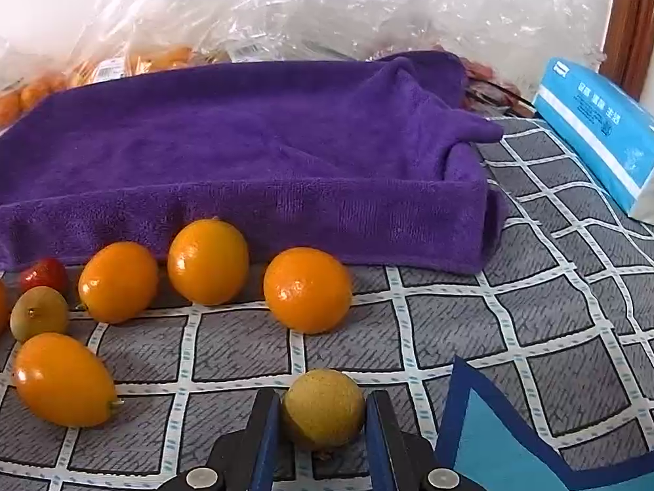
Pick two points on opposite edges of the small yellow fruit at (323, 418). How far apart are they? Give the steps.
Physical size ≈ 2.5 cm
Endpoints: (323, 369), (323, 452)
Size in the image = 452 - 369 = 83 px
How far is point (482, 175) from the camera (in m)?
0.172
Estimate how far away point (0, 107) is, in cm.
32.4
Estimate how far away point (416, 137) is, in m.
0.234
